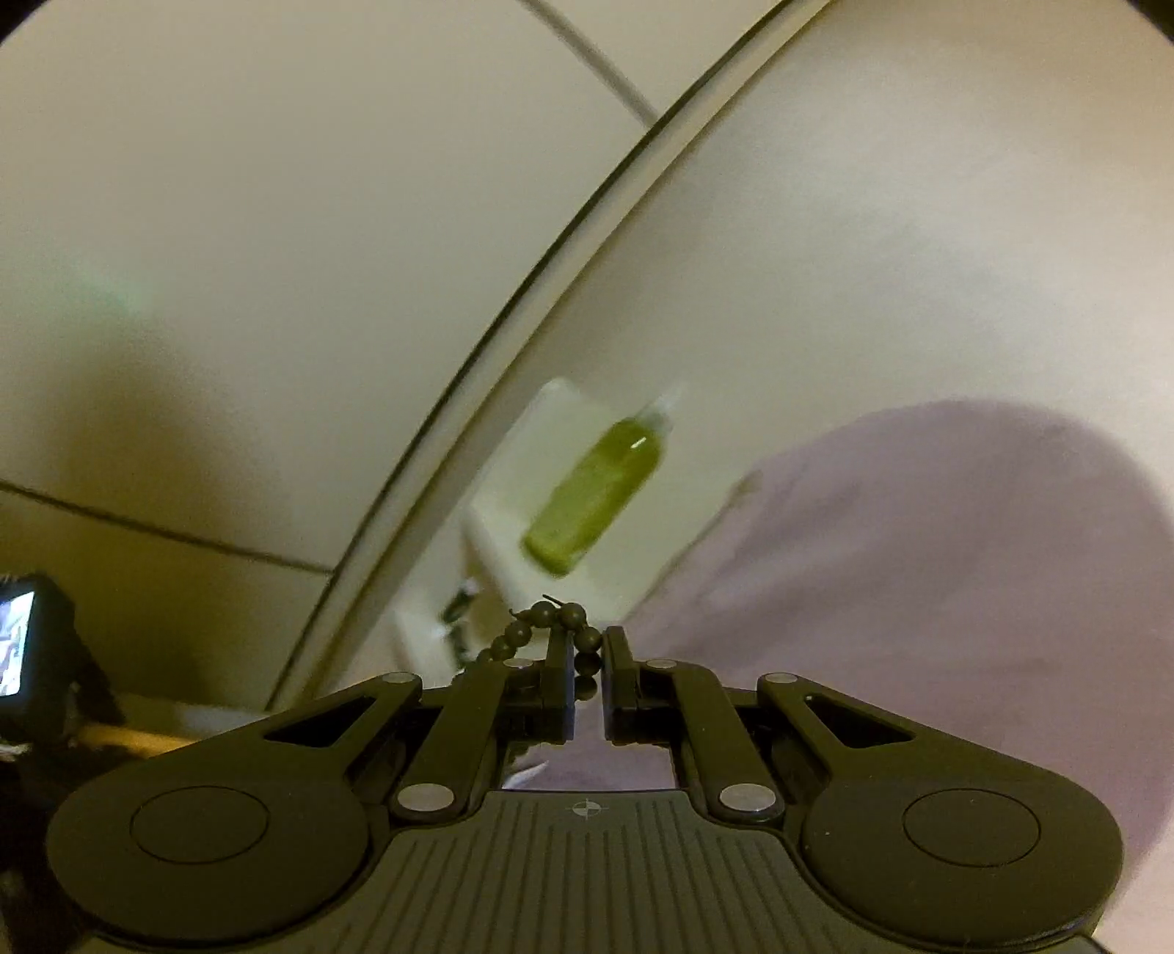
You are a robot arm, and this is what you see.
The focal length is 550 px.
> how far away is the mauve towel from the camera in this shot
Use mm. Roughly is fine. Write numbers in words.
Two hundred ninety-two millimetres
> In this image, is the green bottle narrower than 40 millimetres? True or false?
False
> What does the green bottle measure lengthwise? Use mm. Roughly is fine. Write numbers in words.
One hundred fifty-five millimetres
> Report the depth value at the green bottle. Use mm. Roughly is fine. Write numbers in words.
Four hundred twenty-seven millimetres
